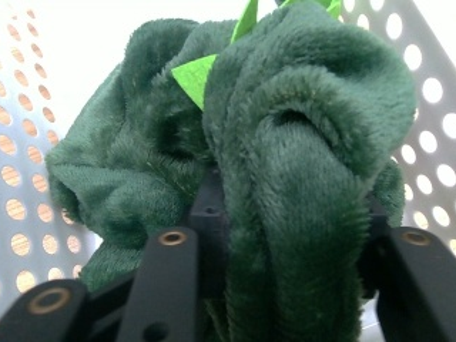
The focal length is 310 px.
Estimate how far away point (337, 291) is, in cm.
6.9
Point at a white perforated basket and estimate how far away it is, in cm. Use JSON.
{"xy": [12, 245], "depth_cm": 11.2}
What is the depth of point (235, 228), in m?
0.072
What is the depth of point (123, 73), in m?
0.131
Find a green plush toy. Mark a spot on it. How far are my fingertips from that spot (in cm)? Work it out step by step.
Where the fingertips would meet: pixel (268, 191), depth ≈ 11.4 cm
Green plush toy: pixel (183, 116), depth ≈ 10.3 cm
Ahead = object depth - fingertip depth = 10.3 - 11.4 = -1.1 cm
Right of the fingertips ≈ -2.9 cm
Down from the fingertips ≈ -2.6 cm
Straight-line distance = √(ahead² + right² + down²) = √((-1.1)² + (-2.9)² + (-2.6)²) = 4.0 cm
